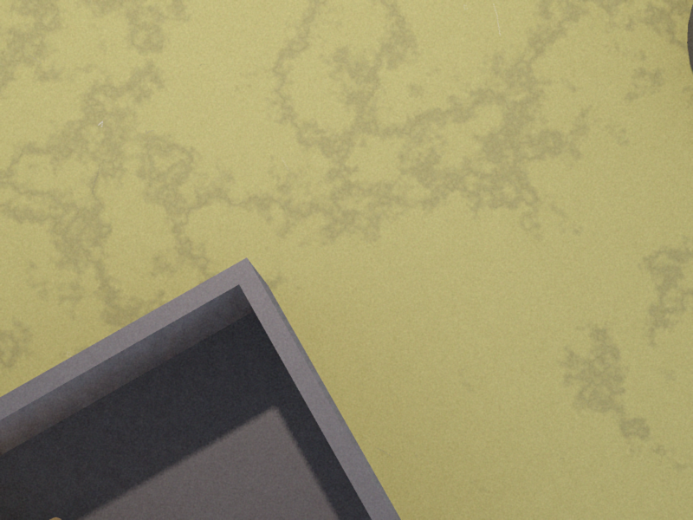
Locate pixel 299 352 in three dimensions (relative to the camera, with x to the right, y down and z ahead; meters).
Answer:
(-0.021, 0.041, 0.443)

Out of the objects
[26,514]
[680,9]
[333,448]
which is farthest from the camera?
[680,9]

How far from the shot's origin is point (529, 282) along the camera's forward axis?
567 mm

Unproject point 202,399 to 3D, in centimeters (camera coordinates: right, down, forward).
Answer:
(-8.1, 7.8, 55.6)

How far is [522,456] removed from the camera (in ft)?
1.819

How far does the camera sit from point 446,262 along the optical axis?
22.40 inches

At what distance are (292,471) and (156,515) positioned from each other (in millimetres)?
79

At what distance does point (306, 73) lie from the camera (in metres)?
0.584

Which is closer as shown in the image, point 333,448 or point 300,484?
point 333,448

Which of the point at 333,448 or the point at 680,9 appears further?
the point at 680,9

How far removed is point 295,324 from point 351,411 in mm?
58

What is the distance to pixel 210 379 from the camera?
0.557m

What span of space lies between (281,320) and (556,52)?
0.257m

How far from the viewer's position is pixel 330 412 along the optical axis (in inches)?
17.29

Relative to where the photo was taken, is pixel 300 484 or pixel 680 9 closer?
pixel 300 484

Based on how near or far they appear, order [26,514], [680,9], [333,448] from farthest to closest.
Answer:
[680,9] > [26,514] > [333,448]

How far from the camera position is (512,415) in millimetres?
557

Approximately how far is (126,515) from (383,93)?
0.925ft

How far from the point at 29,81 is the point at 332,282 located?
8.48 inches

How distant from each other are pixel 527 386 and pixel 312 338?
0.411 ft

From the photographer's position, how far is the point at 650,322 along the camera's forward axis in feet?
1.851

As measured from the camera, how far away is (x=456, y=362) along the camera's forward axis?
1.842 ft

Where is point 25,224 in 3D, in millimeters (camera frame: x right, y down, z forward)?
(-186, -21, 573)
